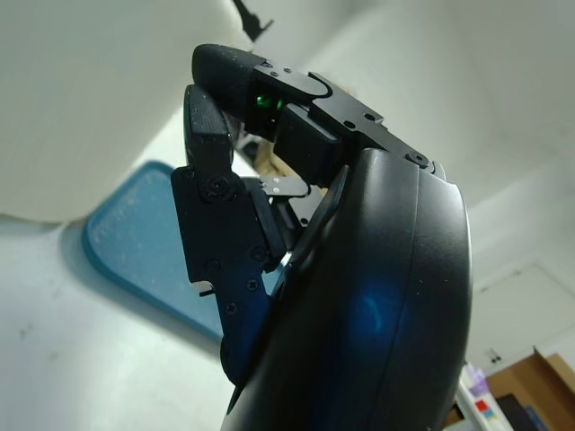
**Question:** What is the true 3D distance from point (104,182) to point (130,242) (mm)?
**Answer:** That's roughly 51 millimetres.

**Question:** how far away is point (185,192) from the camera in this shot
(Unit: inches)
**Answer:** 3.2 inches from the camera.

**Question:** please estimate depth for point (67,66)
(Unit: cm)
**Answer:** Around 11.4 centimetres.

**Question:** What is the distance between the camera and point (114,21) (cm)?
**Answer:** The depth is 11.0 centimetres.

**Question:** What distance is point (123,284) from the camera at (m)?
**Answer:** Estimated at 0.181 metres.

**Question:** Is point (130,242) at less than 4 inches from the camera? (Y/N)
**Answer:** N

